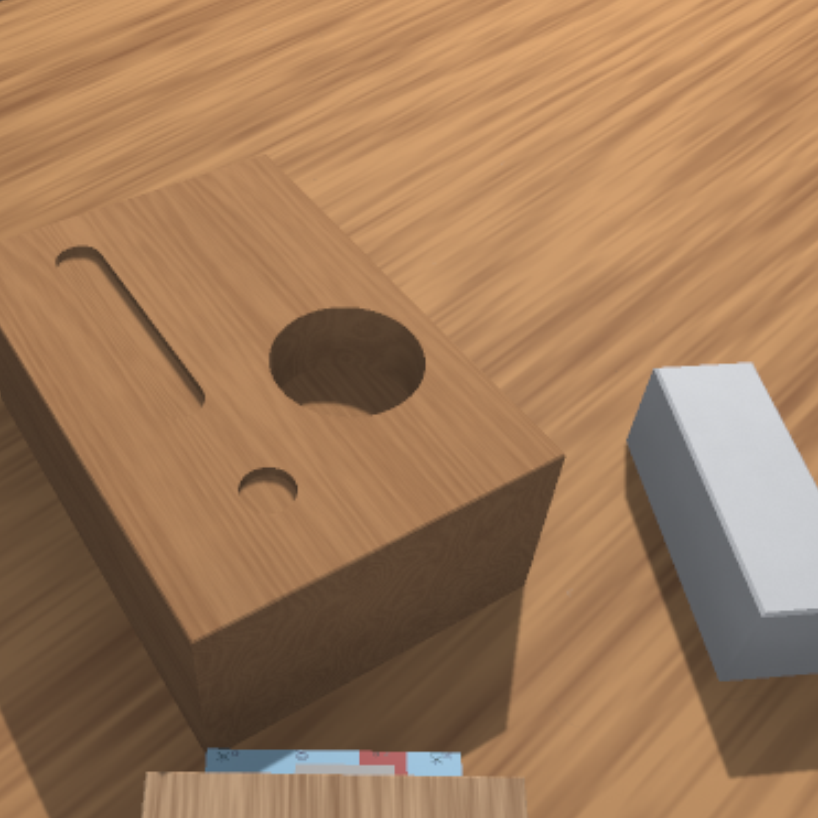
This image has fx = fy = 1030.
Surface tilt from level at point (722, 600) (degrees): 90 deg
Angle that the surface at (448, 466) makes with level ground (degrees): 0 deg
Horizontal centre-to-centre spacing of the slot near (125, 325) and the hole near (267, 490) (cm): 7 cm
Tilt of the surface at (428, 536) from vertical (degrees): 1 deg
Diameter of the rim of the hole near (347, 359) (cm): 4 cm
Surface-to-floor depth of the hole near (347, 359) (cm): 2 cm
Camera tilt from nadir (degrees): 43 deg
